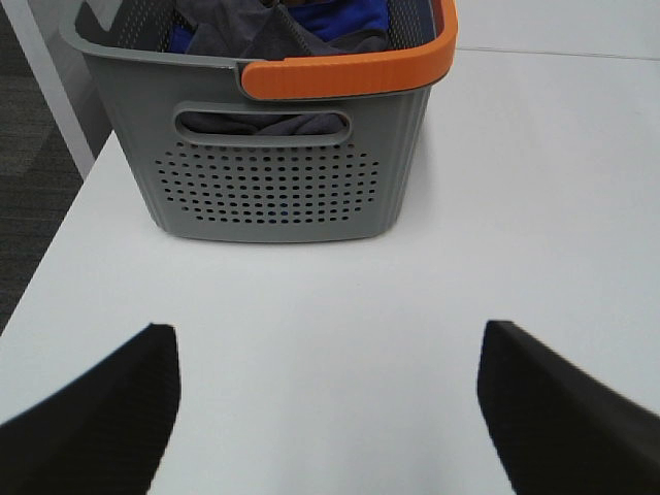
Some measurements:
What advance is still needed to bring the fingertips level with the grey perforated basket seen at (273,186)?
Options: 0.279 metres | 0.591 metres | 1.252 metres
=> 0.279 metres
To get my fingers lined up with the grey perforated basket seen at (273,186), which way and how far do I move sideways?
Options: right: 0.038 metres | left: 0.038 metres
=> left: 0.038 metres
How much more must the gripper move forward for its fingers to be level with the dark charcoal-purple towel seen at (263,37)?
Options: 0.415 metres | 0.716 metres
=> 0.415 metres
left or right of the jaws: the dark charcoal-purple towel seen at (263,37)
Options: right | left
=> left
